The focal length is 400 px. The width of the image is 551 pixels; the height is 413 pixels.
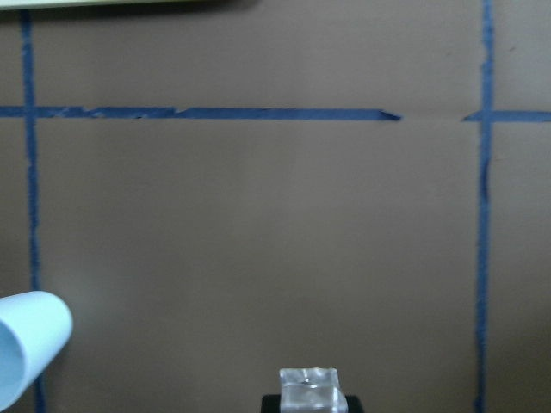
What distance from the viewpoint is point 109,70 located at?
0.343 meters

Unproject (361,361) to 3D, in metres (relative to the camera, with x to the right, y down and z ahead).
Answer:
(0.076, 0.140, 0.356)

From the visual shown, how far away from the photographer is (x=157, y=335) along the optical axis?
356 millimetres

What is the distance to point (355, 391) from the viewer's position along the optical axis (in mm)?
357

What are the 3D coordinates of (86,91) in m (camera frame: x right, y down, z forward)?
(-0.165, -0.098, 0.344)

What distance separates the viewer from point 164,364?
0.357 meters

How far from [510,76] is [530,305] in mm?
202

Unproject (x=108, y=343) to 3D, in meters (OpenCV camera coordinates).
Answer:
(-0.150, 0.124, 0.357)

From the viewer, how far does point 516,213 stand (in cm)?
34.7

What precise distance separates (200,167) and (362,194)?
14.3cm

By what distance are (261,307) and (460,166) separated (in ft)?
0.700

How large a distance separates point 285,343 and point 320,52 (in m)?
0.257

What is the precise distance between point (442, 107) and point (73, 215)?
336 mm

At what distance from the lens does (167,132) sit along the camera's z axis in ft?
1.134

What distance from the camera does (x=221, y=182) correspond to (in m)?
0.348

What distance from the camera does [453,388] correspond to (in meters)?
0.356

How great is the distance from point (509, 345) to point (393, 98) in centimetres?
24.2

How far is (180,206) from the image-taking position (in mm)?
349
